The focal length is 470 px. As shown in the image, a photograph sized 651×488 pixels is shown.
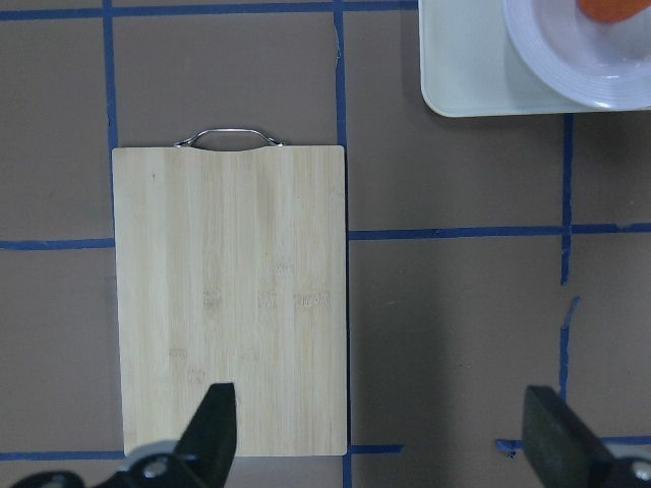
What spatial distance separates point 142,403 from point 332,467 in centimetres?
22.0

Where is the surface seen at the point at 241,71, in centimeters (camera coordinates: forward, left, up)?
(49.2, 9.2, 17.9)

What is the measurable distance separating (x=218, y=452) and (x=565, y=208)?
478 mm

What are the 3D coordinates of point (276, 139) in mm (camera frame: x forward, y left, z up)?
(498, 57, 109)

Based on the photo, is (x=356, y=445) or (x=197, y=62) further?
(x=356, y=445)

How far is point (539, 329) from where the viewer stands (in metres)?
0.510

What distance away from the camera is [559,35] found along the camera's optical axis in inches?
19.19

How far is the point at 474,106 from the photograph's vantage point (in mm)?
493

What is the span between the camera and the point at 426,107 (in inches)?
19.51

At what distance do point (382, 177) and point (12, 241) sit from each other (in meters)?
0.403

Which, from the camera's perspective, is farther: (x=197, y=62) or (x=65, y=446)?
(x=65, y=446)

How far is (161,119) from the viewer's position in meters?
0.495

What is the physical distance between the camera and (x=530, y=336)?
511 mm

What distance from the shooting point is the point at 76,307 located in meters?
0.510

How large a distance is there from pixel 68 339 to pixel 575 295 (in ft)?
1.811

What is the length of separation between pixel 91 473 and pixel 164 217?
303mm

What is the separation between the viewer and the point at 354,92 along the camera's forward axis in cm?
49.4

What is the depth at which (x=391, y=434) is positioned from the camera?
523 mm

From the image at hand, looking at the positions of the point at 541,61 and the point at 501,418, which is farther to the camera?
the point at 501,418

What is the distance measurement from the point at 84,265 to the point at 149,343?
108 millimetres

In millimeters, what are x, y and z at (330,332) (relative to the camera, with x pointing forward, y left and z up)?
(506, 0, -97)
